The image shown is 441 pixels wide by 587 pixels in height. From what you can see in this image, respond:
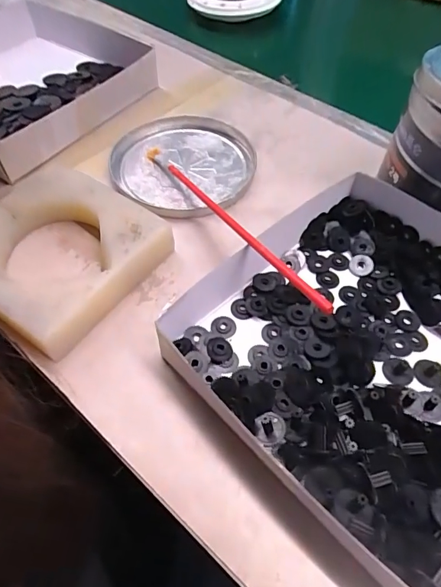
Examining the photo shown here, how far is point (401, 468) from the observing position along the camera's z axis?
0.714 feet

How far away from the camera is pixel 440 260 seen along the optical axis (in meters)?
0.309

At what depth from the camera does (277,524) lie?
0.221 metres

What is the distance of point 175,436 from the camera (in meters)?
0.247

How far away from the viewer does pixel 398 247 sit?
0.319 meters

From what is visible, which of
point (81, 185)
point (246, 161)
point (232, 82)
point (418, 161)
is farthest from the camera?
point (232, 82)

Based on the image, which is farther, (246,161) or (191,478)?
(246,161)

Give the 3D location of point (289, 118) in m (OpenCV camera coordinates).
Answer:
(0.071, -0.179, 0.424)

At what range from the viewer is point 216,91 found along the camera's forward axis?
1.496 feet

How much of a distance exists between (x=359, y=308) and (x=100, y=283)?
7.15 inches

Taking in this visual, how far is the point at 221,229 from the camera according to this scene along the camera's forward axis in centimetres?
34.7

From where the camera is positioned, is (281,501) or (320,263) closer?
(281,501)

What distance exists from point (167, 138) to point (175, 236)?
0.135 m

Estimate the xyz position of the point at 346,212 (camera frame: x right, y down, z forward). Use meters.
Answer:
(0.101, -0.065, 0.331)

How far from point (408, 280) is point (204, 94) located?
298 mm

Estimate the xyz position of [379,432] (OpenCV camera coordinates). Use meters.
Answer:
(0.089, 0.078, 0.232)

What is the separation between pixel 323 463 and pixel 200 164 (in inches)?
10.97

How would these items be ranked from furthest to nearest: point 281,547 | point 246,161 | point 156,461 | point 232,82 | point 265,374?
point 232,82, point 246,161, point 265,374, point 156,461, point 281,547

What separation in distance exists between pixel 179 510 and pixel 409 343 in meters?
0.180

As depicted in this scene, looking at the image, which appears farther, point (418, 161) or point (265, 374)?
point (418, 161)

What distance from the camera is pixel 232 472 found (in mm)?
235

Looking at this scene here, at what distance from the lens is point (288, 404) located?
0.248 metres

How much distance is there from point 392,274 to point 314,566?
0.654 feet
